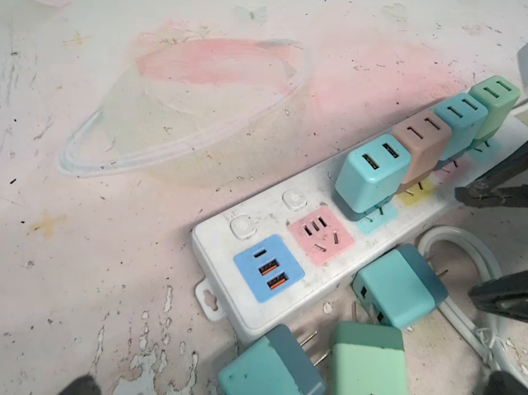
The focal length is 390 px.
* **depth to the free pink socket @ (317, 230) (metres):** 0.27
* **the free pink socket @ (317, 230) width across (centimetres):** 3
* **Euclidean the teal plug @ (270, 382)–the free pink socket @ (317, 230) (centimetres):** 9
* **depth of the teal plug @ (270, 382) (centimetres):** 21
